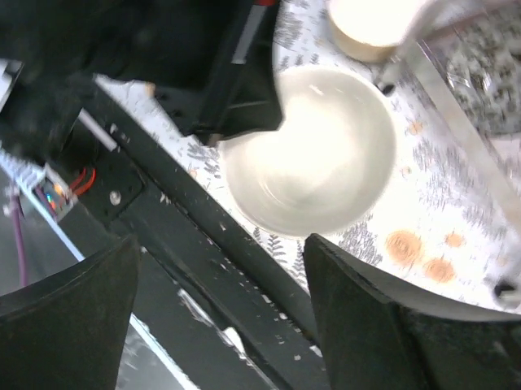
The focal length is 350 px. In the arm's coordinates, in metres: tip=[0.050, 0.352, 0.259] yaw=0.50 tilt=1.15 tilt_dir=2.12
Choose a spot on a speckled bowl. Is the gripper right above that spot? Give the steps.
Speckled bowl: pixel (510, 73)
Spot straight below the gripper: (251, 276)
Error right in the image ≈ 0.270 m
Error up in the image ≈ 0.193 m
Image right, in the arm's axes = (cos(yaw), sin(yaw)) = (cos(0.50), sin(0.50)) = (0.878, 0.479)
Image up, in the arm's axes = (-sin(yaw), cos(yaw)) = (-0.479, 0.878)
Move = error right · image right + error up · image up = 0.270 · (0.878, 0.479) + 0.193 · (-0.479, 0.878) = (0.145, 0.299) m
New position = tip + move = (0.050, 0.352) + (0.145, 0.299) = (0.195, 0.651) m
Distance to move = √(0.145² + 0.299²) = 0.332 m
Lined up (within 0.02 m)? 0.332 ≥ 0.02, so no
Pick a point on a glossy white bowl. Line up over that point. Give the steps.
Glossy white bowl: pixel (310, 150)
Spot straight below the gripper: (251, 276)
Error right in the image ≈ 0.056 m
Error up in the image ≈ 0.087 m
Image right, in the arm's axes = (cos(yaw), sin(yaw)) = (cos(0.50), sin(0.50)) = (0.878, 0.479)
Image up, in the arm's axes = (-sin(yaw), cos(yaw)) = (-0.479, 0.878)
Move = error right · image right + error up · image up = 0.056 · (0.878, 0.479) + 0.087 · (-0.479, 0.878) = (0.007, 0.103) m
New position = tip + move = (0.050, 0.352) + (0.007, 0.103) = (0.057, 0.455) m
Distance to move = √(0.007² + 0.103²) = 0.103 m
Lined up before the move (within 0.02 m)? 0.103 ≥ 0.02, so no
